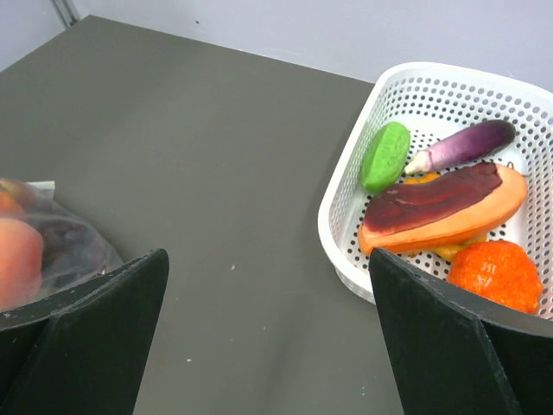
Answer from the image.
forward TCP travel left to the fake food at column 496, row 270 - 7.4 centimeters
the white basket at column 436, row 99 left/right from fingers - right by 23.5 centimeters
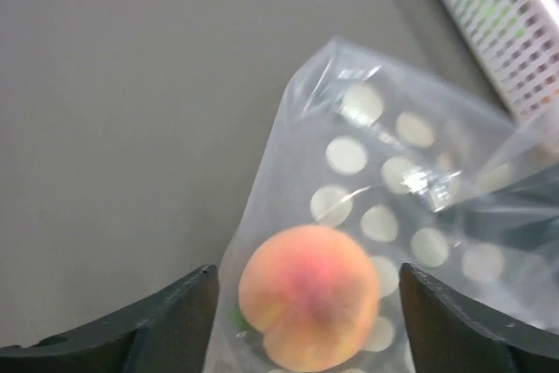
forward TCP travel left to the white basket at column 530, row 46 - 20.9 centimeters
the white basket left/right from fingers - right by 17.3 centimeters
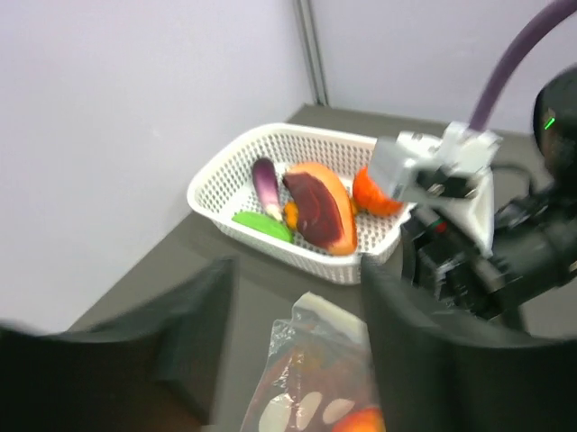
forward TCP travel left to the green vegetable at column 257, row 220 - 26.2 centimeters
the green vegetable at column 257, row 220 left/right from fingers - left by 5.8 centimeters
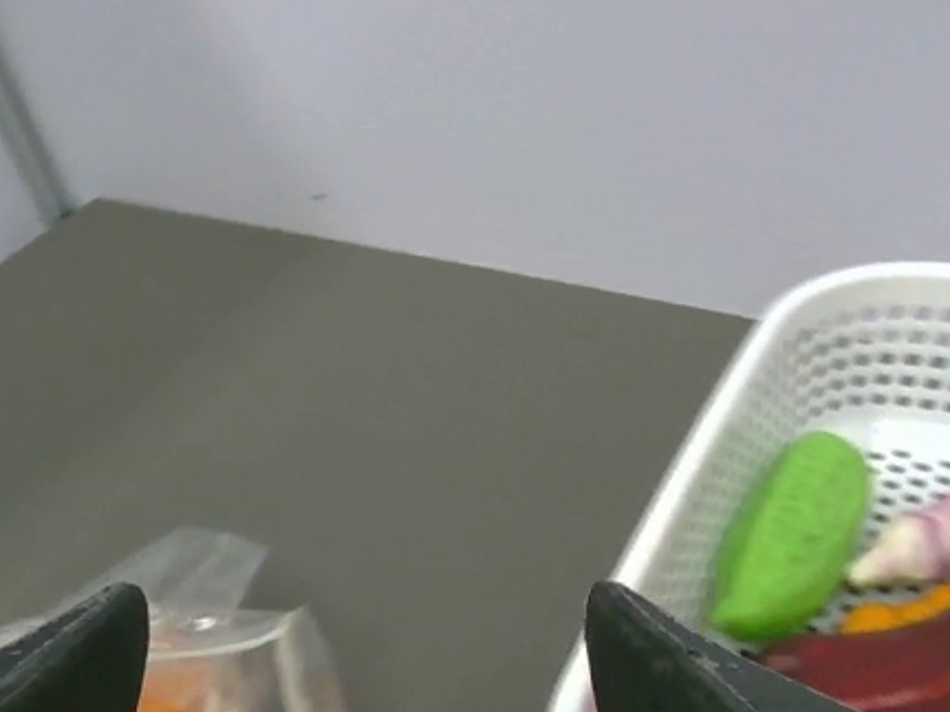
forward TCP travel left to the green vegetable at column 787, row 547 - 12.7 centimeters
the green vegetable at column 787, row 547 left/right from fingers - right by 16.8 centimeters
